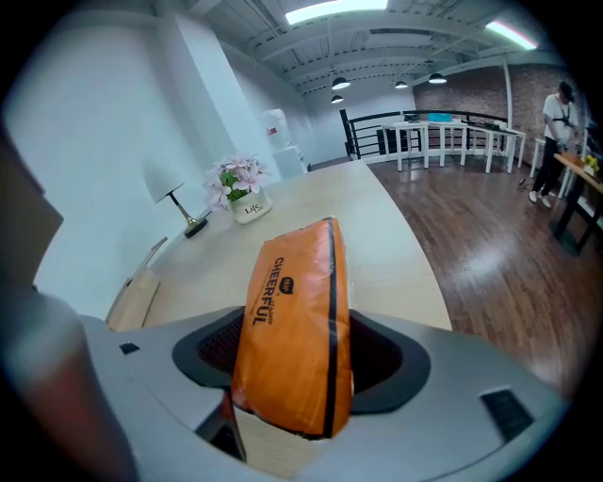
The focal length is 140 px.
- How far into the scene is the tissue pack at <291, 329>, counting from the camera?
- 8.4 cm
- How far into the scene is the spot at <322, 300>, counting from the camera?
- 9.3 cm
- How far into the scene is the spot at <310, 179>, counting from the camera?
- 53.4 cm
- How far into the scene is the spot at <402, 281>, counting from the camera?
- 14.0 cm
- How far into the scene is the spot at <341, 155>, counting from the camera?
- 442.4 cm
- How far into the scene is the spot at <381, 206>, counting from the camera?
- 25.5 cm
